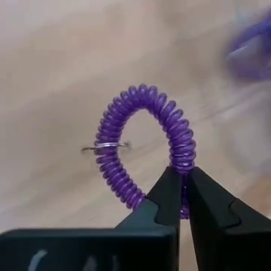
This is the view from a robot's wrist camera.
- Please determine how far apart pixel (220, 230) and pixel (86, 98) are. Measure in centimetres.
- They're about 15.2 cm apart.
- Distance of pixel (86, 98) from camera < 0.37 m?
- yep
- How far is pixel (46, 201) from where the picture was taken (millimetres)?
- 184 mm.
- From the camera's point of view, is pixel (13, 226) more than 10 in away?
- nope
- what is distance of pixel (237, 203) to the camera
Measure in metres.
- The camera is 0.069 m from pixel (237, 203).
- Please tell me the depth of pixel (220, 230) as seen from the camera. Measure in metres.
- Around 0.059 m.
